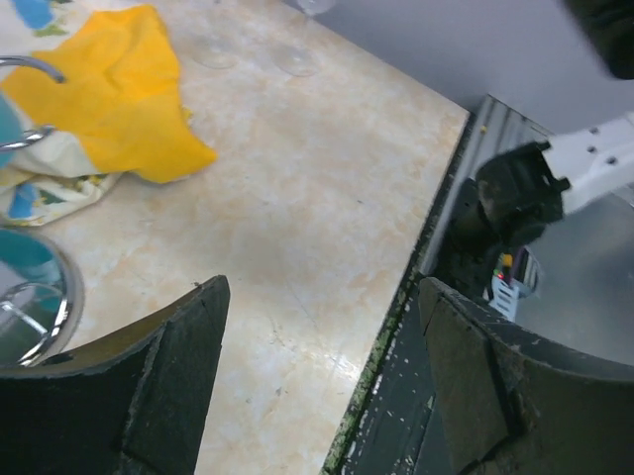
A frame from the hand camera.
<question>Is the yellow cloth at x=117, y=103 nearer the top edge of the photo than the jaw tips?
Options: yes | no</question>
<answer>yes</answer>
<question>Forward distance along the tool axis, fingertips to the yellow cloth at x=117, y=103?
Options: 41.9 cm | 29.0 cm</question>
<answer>29.0 cm</answer>
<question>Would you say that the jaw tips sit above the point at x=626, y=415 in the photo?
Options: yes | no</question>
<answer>yes</answer>
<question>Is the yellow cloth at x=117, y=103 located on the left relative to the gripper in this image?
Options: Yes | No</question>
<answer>Yes</answer>
